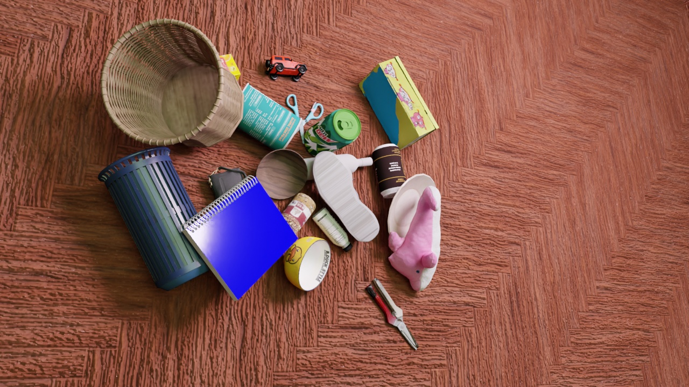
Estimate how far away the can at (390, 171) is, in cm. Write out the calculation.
Edge pixels: (380, 145), (392, 197)
Physical span ≈ 13.8 cm
Span in pixels = sqrt((392 - 380)^2 + (197 - 145)^2) = 53 px
Focal length ≈ 490 px
Depth = focal length * physical span / span in pixels = 490 * 13.8 / 53 = 127.6 cm
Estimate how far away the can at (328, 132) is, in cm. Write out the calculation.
Edge pixels: (307, 151), (358, 116)
Physical span ≈ 14.5 cm
Span in pixels = sqrt((358 - 307)^2 + (151 - 116)^2) = 62 px
Depth = focal length * physical span / span in pixels = 490 * 14.5 / 62 = 114.6 cm
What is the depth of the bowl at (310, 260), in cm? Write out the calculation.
Edge pixels: (307, 236), (307, 291)
Physical span ≈ 12.0 cm
Span in pixels = 291 - 236 = 55 px
Depth = focal length * physical span / span in pixels = 490 * 12.0 / 55 = 106.9 cm
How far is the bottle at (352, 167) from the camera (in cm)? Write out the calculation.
Edge pixels: (306, 169), (371, 158)
Physical span ≈ 16.0 cm
Span in pixels = sqrt((371 - 306)^2 + (169 - 158)^2) = 66 px
Depth = focal length * physical span / span in pixels = 490 * 16.0 / 66 = 118.8 cm
